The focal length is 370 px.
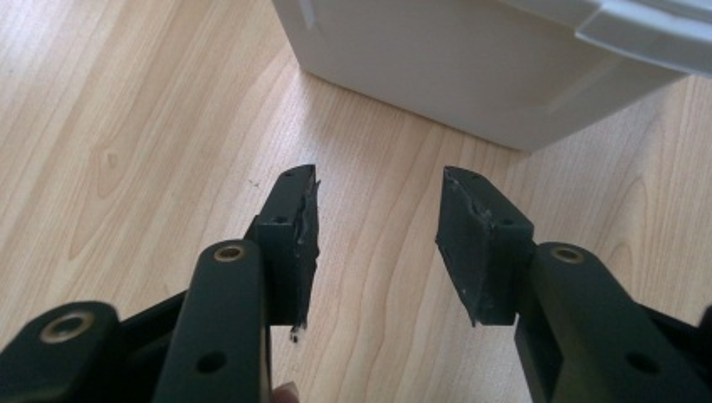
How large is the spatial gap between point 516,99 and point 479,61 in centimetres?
2.8

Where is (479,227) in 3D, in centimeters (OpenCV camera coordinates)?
(2.8, 0.6, 8.4)

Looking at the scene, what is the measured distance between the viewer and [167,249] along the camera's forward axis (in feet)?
0.694

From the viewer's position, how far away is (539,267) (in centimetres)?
7.3

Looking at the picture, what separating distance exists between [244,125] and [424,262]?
134 mm

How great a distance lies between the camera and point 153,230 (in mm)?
214

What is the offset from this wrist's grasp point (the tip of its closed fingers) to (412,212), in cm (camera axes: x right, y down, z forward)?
(2.7, 1.1, 10.1)

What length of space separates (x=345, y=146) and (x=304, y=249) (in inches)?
5.31

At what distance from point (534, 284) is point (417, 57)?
11.2 centimetres

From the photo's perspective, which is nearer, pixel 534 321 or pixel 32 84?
pixel 534 321

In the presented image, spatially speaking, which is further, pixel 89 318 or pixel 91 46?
pixel 91 46

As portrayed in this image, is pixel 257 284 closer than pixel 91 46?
Yes

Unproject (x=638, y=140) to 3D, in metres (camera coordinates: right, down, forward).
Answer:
(0.164, -0.036, 0.210)

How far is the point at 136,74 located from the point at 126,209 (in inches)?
3.36

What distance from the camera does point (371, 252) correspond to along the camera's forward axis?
0.207 m

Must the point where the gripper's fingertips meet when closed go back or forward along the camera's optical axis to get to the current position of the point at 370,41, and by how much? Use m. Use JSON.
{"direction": "forward", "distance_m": 0.047}

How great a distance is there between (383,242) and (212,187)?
4.18 inches

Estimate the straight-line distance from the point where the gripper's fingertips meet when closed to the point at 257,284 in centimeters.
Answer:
5.0

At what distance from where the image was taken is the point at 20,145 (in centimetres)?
22.4

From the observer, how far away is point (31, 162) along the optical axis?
0.732 feet

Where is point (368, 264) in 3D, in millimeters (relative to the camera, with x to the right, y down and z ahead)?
(7, 35, 206)

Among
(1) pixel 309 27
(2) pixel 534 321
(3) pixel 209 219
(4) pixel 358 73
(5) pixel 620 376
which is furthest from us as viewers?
(3) pixel 209 219

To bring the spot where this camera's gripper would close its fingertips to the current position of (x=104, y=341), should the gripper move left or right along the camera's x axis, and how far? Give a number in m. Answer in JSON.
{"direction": "left", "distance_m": 0.043}

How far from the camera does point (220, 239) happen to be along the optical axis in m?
0.211

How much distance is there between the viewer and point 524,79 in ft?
0.449

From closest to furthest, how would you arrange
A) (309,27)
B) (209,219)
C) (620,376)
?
(620,376)
(309,27)
(209,219)

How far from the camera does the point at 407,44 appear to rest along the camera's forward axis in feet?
0.480
